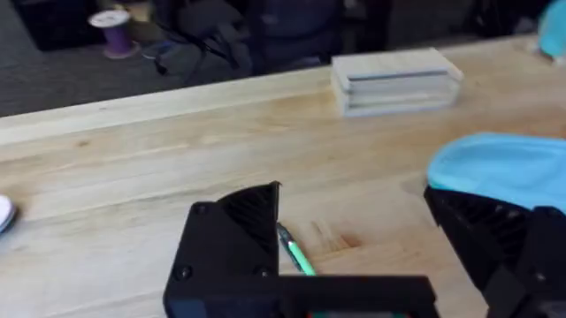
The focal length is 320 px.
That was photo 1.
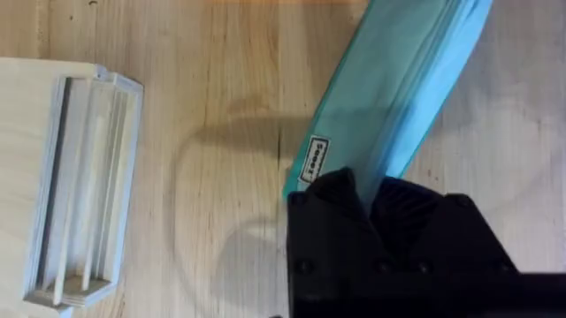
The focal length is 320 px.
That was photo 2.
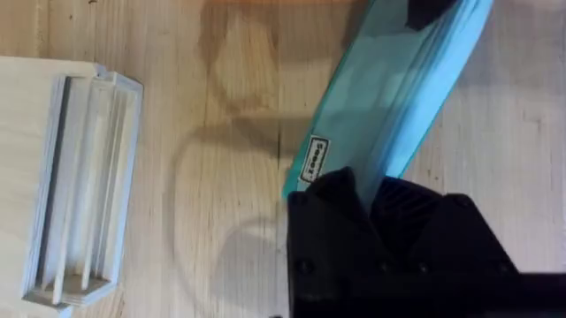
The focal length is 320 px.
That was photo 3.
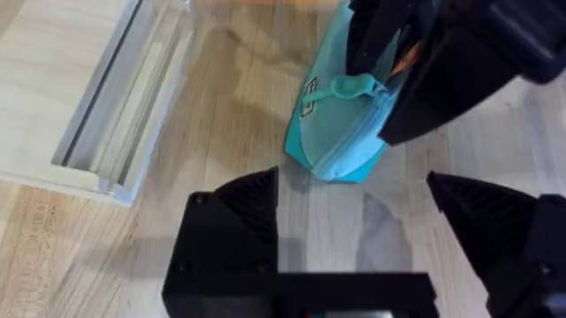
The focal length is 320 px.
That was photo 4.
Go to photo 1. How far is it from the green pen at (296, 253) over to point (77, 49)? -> About 292.5 cm
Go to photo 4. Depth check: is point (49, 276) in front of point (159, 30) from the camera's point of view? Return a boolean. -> True
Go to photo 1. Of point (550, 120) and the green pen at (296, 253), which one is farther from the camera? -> Point (550, 120)
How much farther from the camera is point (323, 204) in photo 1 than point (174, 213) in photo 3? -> 12.0 cm
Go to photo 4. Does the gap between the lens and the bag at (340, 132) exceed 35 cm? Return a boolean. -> False
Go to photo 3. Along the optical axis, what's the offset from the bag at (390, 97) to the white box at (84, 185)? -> About 7.1 cm
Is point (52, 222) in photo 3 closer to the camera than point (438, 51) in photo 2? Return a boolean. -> False
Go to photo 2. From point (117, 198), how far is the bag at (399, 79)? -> About 24.4 cm
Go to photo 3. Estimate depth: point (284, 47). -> About 28.1 cm
